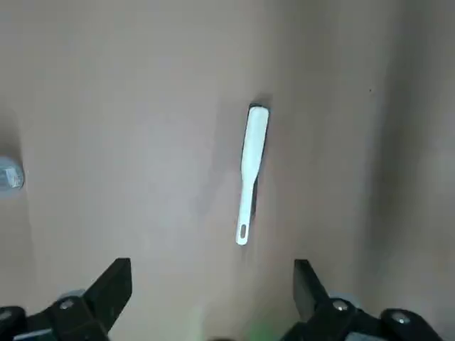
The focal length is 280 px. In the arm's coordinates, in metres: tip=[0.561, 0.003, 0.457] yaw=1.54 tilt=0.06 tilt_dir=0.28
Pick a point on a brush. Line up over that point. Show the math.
Brush: at (249, 170)
Going straight down, the gripper lands at: (224, 159)
Offset right in the image ≈ 0.052 m
Offset up in the image ≈ -0.016 m
Image right, in the arm's axes = (cos(yaw), sin(yaw)) = (cos(1.54), sin(1.54)) = (0.031, 1.000)
Image up, in the arm's axes = (-sin(yaw), cos(yaw)) = (-1.000, 0.031)
Move = offset right × image right + offset up × image up = 0.052 × (0.031, 1.000) + (-0.016) × (-1.000, 0.031) = (0.018, 0.052) m
Goal = tip + move = (0.561, 0.003) + (0.018, 0.052) = (0.579, 0.055) m
Length of the move = √(0.018² + 0.052²) = 0.055 m
Lined up to begin with (within 0.02 m)? 0.055 ≥ 0.02, so no
